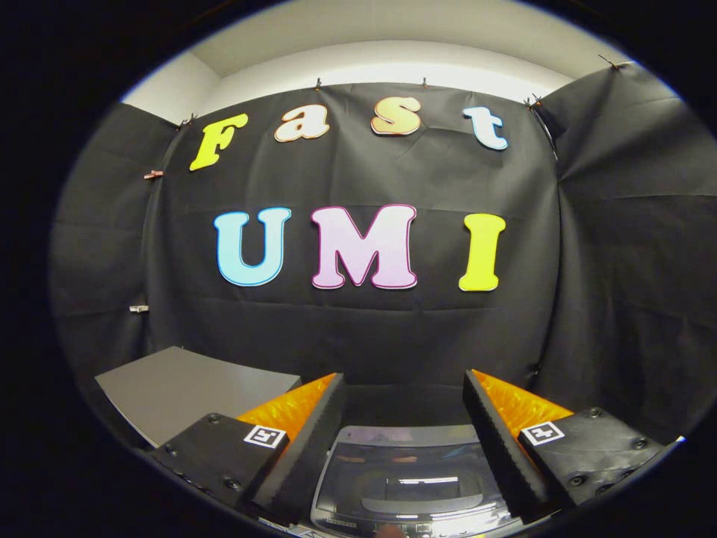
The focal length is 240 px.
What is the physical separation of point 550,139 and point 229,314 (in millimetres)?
1584

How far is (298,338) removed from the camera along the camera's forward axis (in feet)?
2.82

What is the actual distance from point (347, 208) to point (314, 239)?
0.546 ft

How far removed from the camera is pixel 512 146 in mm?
710

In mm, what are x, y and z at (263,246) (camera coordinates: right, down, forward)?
(-352, -93, 850)

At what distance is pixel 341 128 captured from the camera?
785 mm

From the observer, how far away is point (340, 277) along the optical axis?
2.735ft

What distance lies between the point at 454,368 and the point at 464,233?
56.6 cm

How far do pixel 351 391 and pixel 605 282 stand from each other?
40.38 inches

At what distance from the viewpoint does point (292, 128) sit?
81.2 centimetres

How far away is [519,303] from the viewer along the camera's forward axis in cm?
74.7

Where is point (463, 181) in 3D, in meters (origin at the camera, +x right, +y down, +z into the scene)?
(0.352, -0.361, 0.752)

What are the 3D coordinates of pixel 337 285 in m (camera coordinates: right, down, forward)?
(-0.071, 0.065, 0.836)

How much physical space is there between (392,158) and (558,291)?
84.6 cm

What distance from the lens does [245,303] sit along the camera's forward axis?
0.87 meters

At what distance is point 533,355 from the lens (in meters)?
0.74

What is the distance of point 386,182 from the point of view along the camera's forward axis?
2.587 ft

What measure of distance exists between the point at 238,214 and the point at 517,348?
123.1 cm
